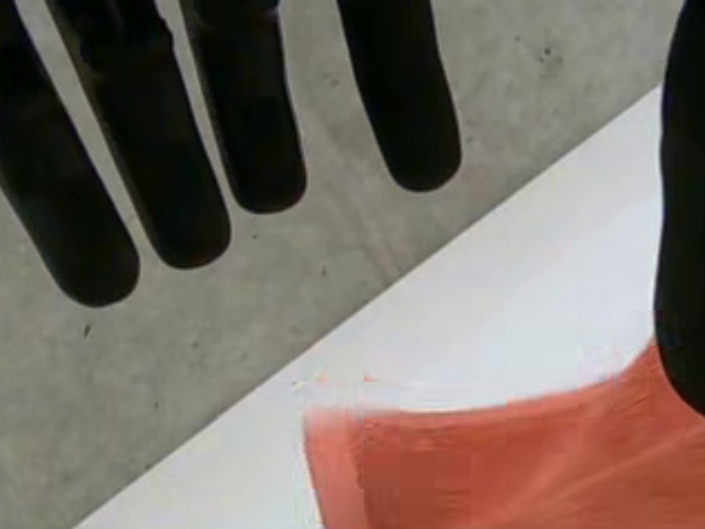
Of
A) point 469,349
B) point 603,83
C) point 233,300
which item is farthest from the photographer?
point 603,83

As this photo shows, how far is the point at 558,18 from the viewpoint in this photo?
28.65 inches

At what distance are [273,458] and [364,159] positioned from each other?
25.6 centimetres

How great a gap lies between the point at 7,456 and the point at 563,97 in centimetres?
50.2

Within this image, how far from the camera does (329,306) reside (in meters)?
0.64

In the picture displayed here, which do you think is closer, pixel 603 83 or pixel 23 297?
pixel 23 297

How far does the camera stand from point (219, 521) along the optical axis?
1.452 feet

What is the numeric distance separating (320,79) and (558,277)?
0.24m

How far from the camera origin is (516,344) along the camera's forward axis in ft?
1.51

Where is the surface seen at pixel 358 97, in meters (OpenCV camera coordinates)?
(0.004, -0.120, 0.654)

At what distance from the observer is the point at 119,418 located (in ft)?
1.91

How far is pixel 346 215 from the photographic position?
25.60 inches

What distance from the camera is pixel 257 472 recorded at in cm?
48.3

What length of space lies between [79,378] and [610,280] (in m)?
0.34

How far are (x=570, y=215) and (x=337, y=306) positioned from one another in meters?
0.18

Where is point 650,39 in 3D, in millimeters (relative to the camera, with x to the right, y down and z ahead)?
(255, -192, 766)

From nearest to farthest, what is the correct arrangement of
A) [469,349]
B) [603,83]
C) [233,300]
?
[469,349] < [233,300] < [603,83]

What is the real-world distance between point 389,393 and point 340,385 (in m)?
0.06

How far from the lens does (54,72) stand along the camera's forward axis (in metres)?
0.57

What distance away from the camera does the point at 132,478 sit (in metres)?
0.58

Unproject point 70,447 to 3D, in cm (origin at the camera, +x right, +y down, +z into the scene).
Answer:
(-18.5, 12.1, 56.8)

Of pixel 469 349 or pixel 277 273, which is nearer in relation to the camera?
pixel 469 349
